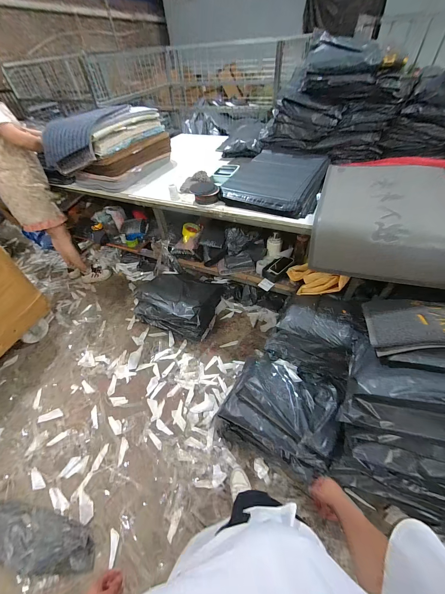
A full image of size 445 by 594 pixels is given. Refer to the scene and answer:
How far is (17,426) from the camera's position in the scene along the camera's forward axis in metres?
1.24

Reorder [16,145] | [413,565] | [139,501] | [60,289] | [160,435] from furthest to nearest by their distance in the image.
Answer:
[60,289] → [16,145] → [160,435] → [139,501] → [413,565]

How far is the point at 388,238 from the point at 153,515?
1.49 m

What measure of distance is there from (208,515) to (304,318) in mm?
946

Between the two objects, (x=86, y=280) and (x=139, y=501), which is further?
(x=86, y=280)

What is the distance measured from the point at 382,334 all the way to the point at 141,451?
47.52 inches

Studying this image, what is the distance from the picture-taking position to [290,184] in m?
1.15

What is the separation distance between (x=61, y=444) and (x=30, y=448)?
0.14 m

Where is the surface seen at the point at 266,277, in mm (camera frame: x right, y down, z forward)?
(267, -121, 1412)

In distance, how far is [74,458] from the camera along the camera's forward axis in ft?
3.80

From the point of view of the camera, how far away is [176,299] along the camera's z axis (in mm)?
1501

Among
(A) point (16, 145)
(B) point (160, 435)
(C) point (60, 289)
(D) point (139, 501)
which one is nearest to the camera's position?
(D) point (139, 501)

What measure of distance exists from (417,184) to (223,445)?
1575 mm

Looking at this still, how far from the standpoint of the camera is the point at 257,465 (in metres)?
1.09

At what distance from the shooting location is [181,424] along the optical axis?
122.6 cm

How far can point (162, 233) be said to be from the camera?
1.45 meters

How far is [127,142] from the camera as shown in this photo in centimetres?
134.1

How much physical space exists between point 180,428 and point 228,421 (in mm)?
274

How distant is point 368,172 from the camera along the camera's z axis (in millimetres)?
1195

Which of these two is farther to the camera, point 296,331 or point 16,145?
point 16,145

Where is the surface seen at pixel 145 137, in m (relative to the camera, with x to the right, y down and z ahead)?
(-0.467, -0.963, 1.403)

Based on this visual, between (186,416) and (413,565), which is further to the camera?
(186,416)

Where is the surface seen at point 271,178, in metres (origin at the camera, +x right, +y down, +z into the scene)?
(0.257, -0.623, 1.219)
